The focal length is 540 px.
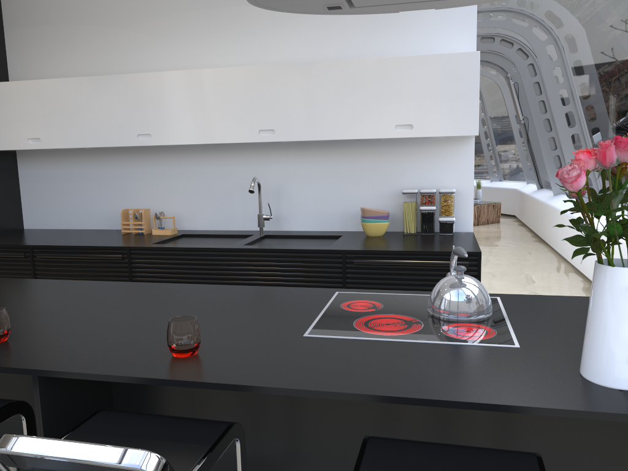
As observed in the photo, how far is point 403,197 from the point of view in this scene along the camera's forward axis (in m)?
3.78

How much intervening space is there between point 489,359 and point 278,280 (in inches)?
80.4

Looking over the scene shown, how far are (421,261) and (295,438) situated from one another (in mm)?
1680

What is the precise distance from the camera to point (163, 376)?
141 cm

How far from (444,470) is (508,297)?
1.08m

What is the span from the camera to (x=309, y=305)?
205 cm

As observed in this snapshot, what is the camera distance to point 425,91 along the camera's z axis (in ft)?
11.4

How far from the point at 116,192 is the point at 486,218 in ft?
26.4

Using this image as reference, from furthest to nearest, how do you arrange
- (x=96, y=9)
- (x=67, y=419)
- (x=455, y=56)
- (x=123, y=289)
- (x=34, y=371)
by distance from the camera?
(x=96, y=9) > (x=455, y=56) > (x=123, y=289) > (x=67, y=419) > (x=34, y=371)

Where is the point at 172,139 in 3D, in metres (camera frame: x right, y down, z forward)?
(-1.02, -0.69, 3.91)

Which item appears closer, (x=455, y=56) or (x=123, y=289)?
(x=123, y=289)

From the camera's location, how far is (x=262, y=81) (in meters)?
3.70

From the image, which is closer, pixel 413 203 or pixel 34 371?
pixel 34 371

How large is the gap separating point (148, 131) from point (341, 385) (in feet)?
10.2

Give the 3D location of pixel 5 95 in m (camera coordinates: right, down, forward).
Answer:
(-2.37, -1.07, 4.17)

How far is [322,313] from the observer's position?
194 cm

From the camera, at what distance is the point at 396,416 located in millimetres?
1608

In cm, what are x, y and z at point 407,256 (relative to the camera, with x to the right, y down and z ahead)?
(55, 12, 318)

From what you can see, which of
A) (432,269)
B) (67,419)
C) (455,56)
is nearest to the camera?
(67,419)

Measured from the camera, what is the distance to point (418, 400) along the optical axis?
4.10 ft

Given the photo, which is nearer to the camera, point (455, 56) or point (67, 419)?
point (67, 419)

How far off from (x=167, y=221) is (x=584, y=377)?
11.8 feet

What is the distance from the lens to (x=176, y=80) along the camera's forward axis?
3835 millimetres
